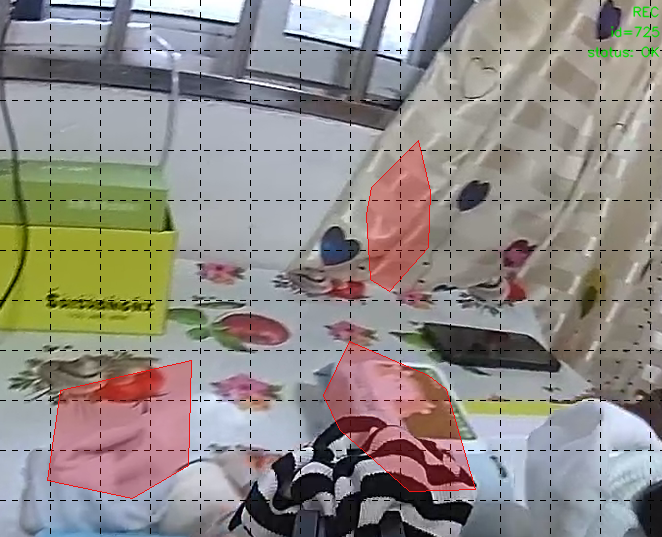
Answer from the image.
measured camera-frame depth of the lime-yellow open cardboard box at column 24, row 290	0.46 m
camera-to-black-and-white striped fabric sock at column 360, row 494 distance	0.12 m
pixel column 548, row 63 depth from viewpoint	0.61 m
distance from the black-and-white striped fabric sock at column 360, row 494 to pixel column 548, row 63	0.62 m
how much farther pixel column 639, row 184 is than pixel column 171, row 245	0.25 m
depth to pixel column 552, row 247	0.79 m
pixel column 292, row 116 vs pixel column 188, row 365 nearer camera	pixel column 188, row 365
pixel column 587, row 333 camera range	0.79 m
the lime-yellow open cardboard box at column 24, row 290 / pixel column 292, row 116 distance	0.35 m
